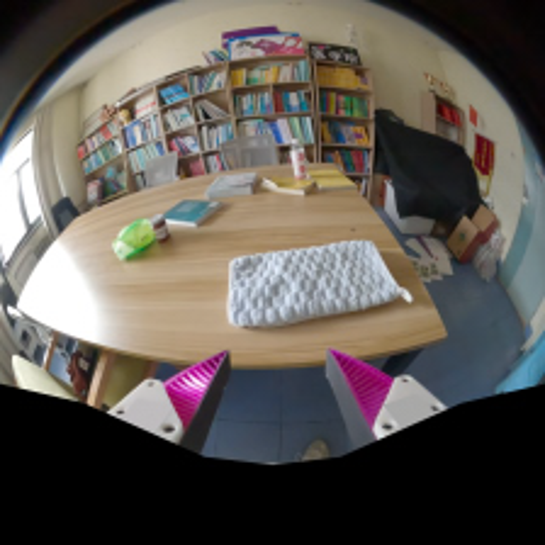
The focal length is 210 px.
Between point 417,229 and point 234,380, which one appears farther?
point 417,229

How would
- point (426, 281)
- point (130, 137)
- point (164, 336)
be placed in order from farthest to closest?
point (130, 137) → point (426, 281) → point (164, 336)

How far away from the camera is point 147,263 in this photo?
59.3cm

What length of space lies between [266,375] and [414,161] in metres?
2.16

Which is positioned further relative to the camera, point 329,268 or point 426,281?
point 426,281

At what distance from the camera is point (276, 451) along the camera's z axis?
69.5cm

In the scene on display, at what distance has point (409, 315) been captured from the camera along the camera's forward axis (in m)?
0.37

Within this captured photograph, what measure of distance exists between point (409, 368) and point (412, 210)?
4.546 feet

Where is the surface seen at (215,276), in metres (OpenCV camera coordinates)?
(-0.143, 0.010, 0.516)

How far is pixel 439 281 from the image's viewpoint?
129.2 cm

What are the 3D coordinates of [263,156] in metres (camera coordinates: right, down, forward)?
(-0.077, -0.983, 1.634)

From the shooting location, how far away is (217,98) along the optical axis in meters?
1.55

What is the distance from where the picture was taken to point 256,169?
1192mm

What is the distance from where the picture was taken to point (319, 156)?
77.23 inches

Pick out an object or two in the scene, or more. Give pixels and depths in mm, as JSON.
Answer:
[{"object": "round wooden table", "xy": [171, 281], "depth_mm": 520}, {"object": "dark chair", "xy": [419, 171], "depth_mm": 1469}, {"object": "light grey-white towel", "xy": [315, 281], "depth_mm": 419}]

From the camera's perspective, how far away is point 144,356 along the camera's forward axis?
36.1 centimetres

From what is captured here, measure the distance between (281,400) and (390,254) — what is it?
2.678ft

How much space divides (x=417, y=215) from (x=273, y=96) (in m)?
1.78
